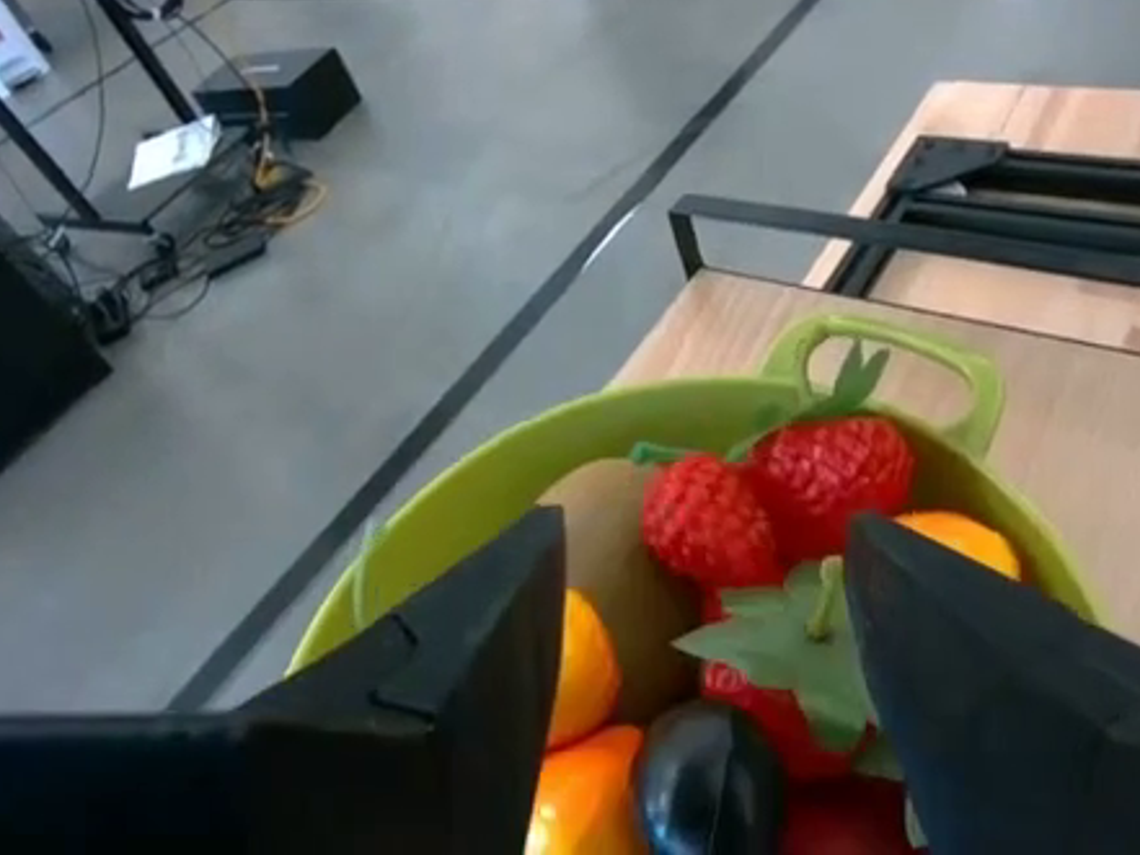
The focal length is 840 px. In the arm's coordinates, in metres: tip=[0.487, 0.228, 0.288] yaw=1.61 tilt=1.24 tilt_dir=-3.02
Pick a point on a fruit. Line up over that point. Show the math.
Fruit: pixel (792, 533)
Where the gripper would land: (744, 663)
Offset right in the image ≈ 0.010 m
Offset up in the image ≈ 0.030 m
Image right, in the arm's axes = (cos(yaw), sin(yaw)) = (cos(1.61), sin(1.61)) = (-0.039, 0.999)
Image up, in the arm's axes = (-sin(yaw), cos(yaw)) = (-0.999, -0.039)
Move = offset right * image right + offset up * image up = 0.010 * (-0.039, 0.999) + 0.030 * (-0.999, -0.039) = (-0.030, 0.009) m
New position = tip + move = (0.487, 0.228) + (-0.030, 0.009) = (0.457, 0.237) m
Length of the move = sqrt((-0.030)^2 + 0.009^2) = 0.031 m
Lined up to begin with (within 0.02 m)? 0.031 >= 0.02, so no
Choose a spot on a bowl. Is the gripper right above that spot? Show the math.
Bowl: pixel (445, 507)
Where the gripper would land: (744, 663)
Offset right in the image ≈ -0.065 m
Offset up in the image ≈ 0.058 m
Image right, in the arm's axes = (cos(yaw), sin(yaw)) = (cos(1.61), sin(1.61)) = (-0.039, 0.999)
Image up, in the arm's axes = (-sin(yaw), cos(yaw)) = (-0.999, -0.039)
Move = offset right * image right + offset up * image up = -0.065 * (-0.039, 0.999) + 0.058 * (-0.999, -0.039) = (-0.055, -0.067) m
New position = tip + move = (0.487, 0.228) + (-0.055, -0.067) = (0.432, 0.161) m
Length of the move = sqrt((-0.055)^2 + (-0.067)^2) = 0.087 m
Lined up (within 0.02 m)? 0.087 >= 0.02, so no
